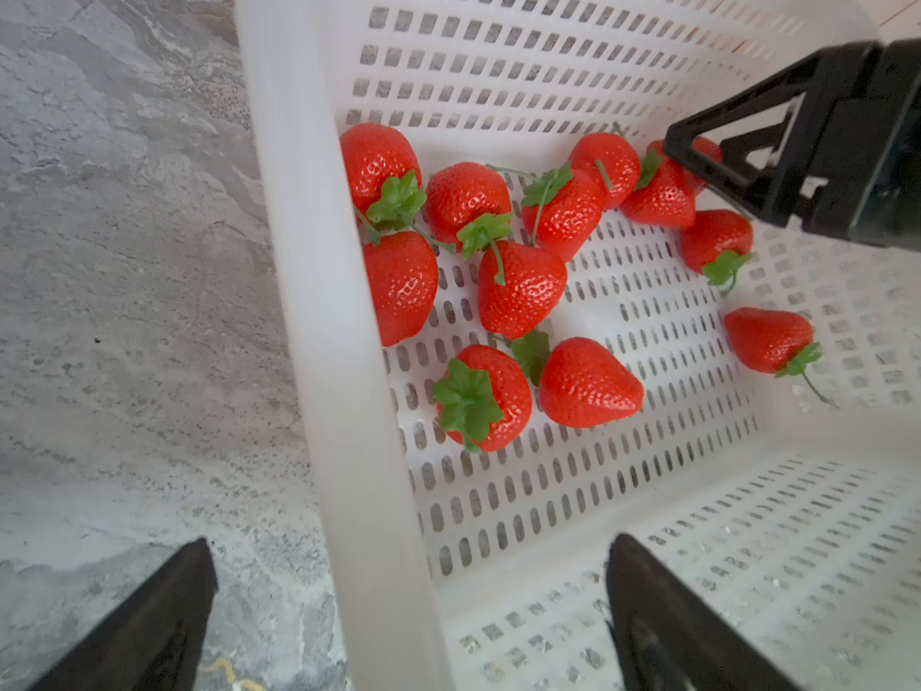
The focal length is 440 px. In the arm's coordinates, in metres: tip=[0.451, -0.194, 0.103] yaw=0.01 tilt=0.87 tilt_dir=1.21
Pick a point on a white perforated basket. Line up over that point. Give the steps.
White perforated basket: at (309, 245)
Where the gripper would land: (409, 556)
Error right in the image ≈ -0.029 m
Error up in the image ≈ 0.054 m
Image right, in the arm's axes = (cos(yaw), sin(yaw)) = (cos(0.01), sin(0.01)) = (1.000, 0.010)
Image up, in the arm's axes = (-sin(yaw), cos(yaw)) = (-0.010, 1.000)
Move = error right * image right + error up * image up = -0.029 * (1.000, 0.010) + 0.054 * (-0.010, 1.000) = (-0.030, 0.054) m
New position = tip + move = (0.451, -0.194) + (-0.030, 0.054) = (0.421, -0.140) m
Distance to move = sqrt((-0.030)^2 + 0.054^2) = 0.062 m
Lined up before the move (within 0.02 m)? 0.062 >= 0.02, so no
